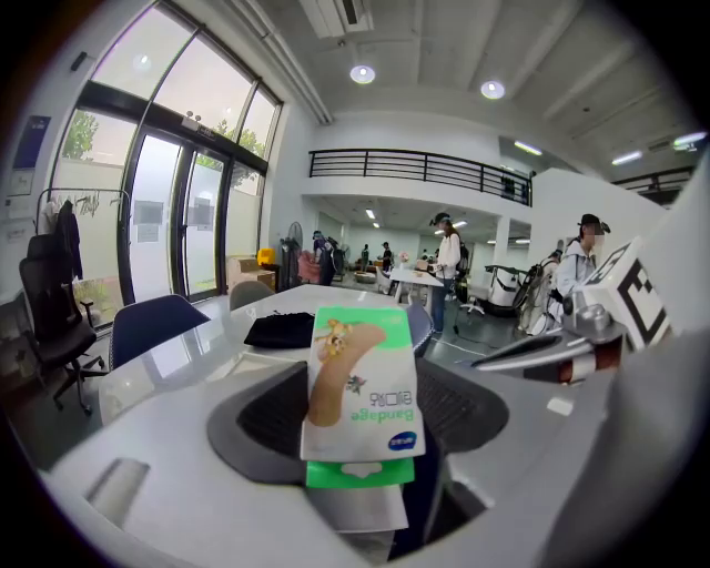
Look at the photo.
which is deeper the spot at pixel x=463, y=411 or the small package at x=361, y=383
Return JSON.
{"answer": "small package at x=361, y=383"}
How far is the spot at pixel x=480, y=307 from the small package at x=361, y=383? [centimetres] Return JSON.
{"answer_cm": 415}
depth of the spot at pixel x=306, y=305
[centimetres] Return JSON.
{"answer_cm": 75}
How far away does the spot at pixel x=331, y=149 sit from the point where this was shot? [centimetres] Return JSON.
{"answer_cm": 362}
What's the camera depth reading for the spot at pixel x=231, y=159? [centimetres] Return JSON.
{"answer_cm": 204}
